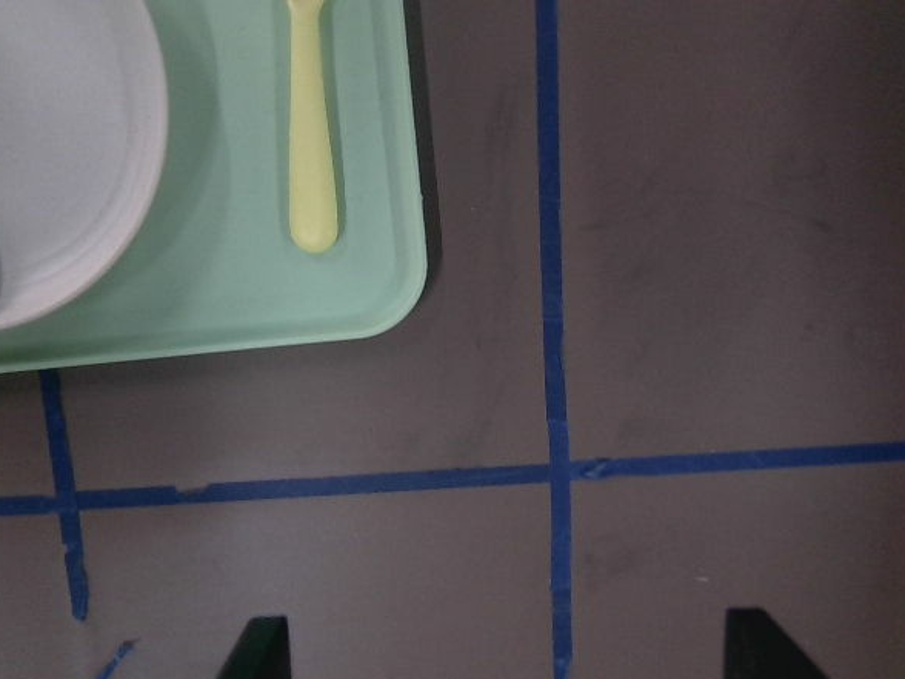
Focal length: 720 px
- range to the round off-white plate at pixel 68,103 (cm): 32
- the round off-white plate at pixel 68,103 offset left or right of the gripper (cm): 18 left
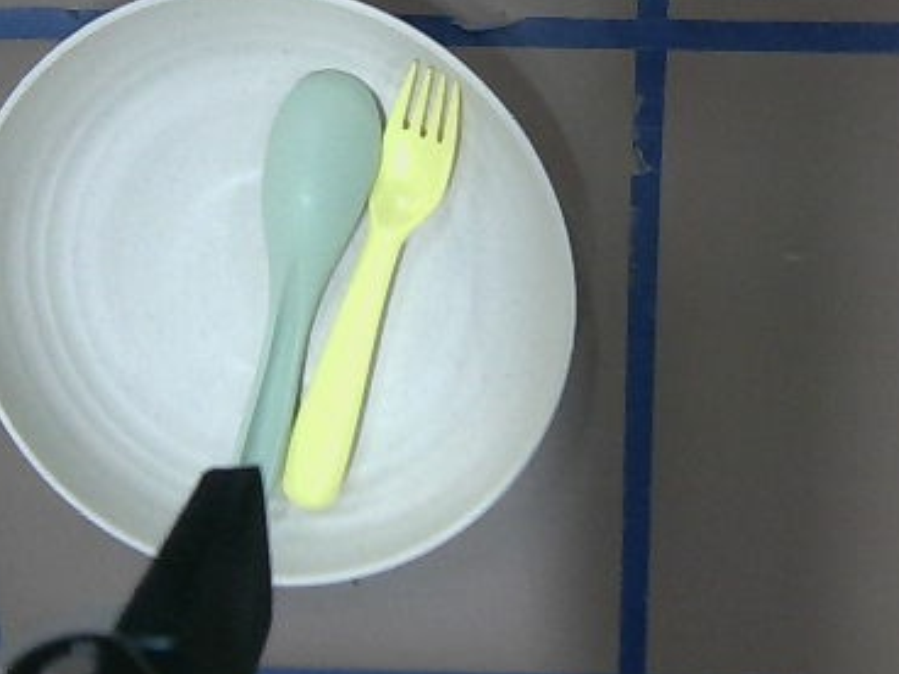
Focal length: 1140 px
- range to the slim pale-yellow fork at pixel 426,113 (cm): 37
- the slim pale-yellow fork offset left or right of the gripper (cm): 5 left
